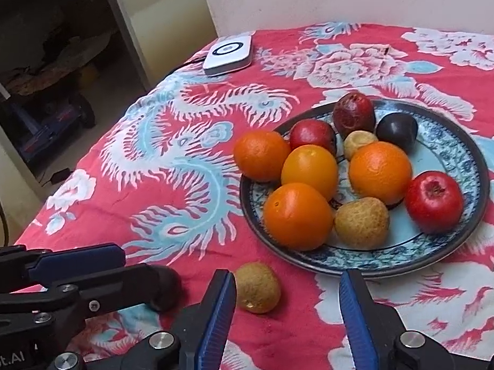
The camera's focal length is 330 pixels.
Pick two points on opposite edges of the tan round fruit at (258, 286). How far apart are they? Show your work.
True span ≈ 2.5 cm
Edges: (256, 261), (261, 314)
Apparent span = √((261 - 256)² + (314 - 261)²) = 53 px
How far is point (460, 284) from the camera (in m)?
0.138
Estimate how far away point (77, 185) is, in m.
0.274
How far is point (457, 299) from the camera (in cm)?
13.1
